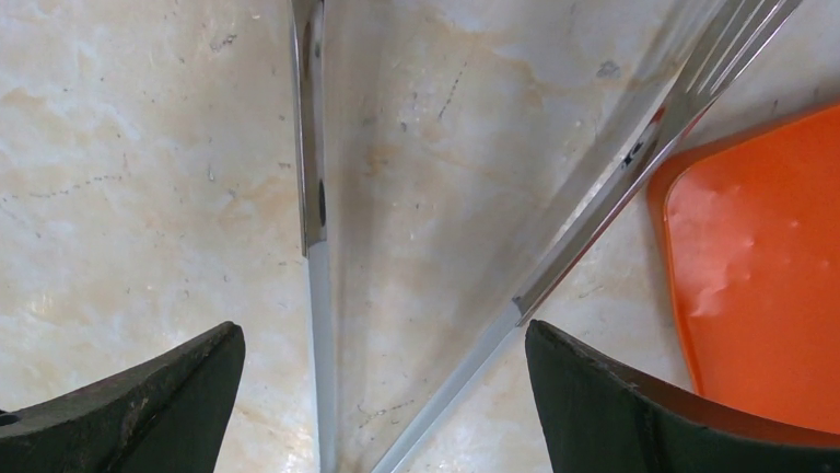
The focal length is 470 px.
Q: Tell me the along-axis distance from the gripper's tips to the orange lid.
A: 4.4 centimetres
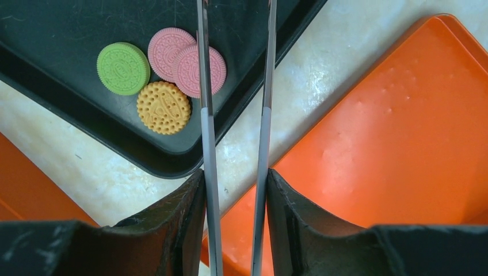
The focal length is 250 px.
Q: Tell me the along-axis distance from the gripper's tips to the black tray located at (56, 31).
A: 12.9 centimetres
